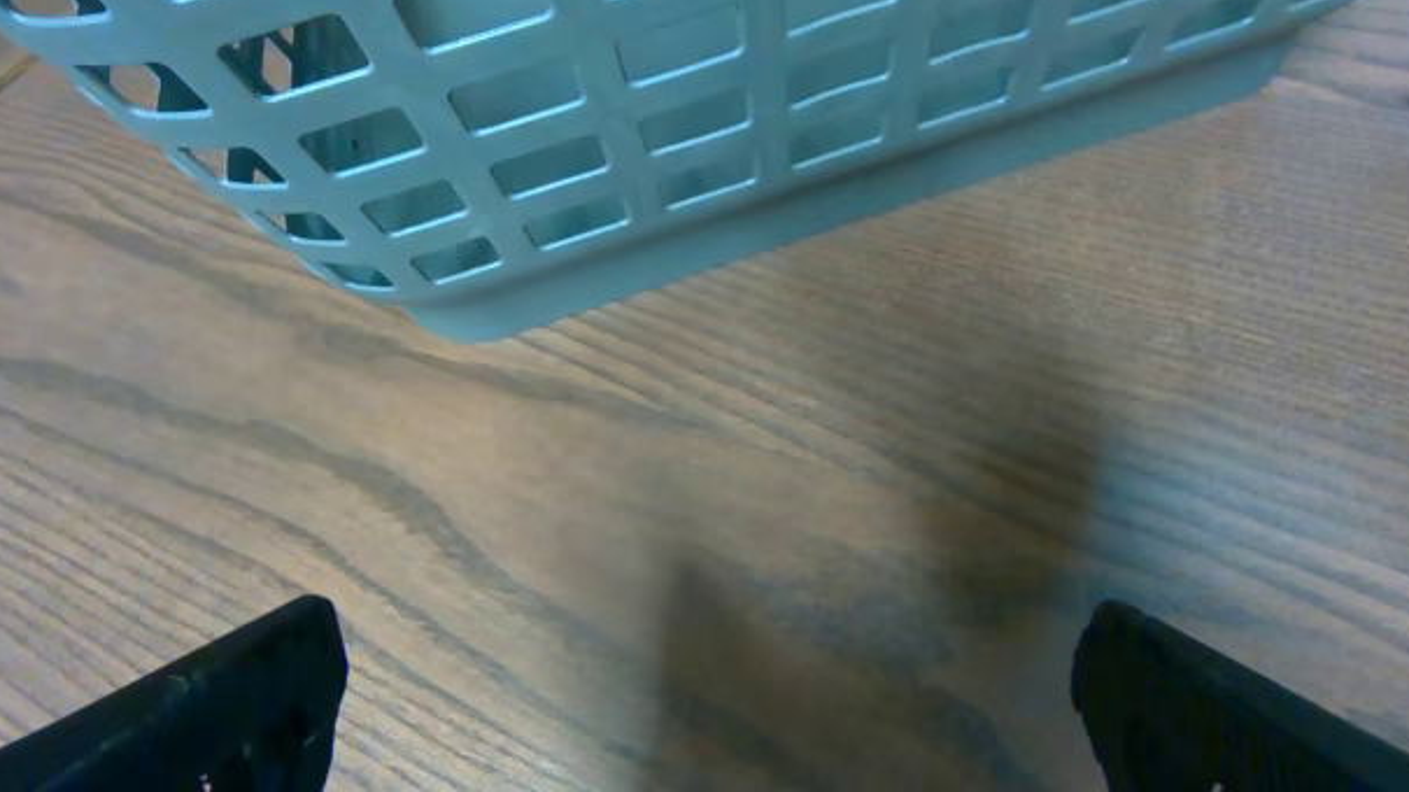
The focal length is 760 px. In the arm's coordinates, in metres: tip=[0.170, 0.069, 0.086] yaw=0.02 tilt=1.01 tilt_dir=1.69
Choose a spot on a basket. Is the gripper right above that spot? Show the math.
Basket: at (520, 131)
Going straight down, the gripper lands at: (761, 730)
Offset right in the picture ~ -0.041 m
Offset up in the picture ~ 0.108 m
Picture right, in the arm's axes = (cos(yaw), sin(yaw)) = (cos(0.02), sin(0.02)) = (1.000, 0.020)
Picture up, in the arm's axes = (-sin(yaw), cos(yaw)) = (-0.020, 1.000)
Move = offset right * picture right + offset up * picture up = -0.041 * (1.000, 0.020) + 0.108 * (-0.020, 1.000) = (-0.043, 0.107) m
Goal = tip + move = (0.170, 0.069) + (-0.043, 0.107) = (0.127, 0.176) m
Length of the move = sqrt((-0.043)**2 + 0.107**2) = 0.115 m
Lined up (within 0.02 m)? 0.115 >= 0.02, so no
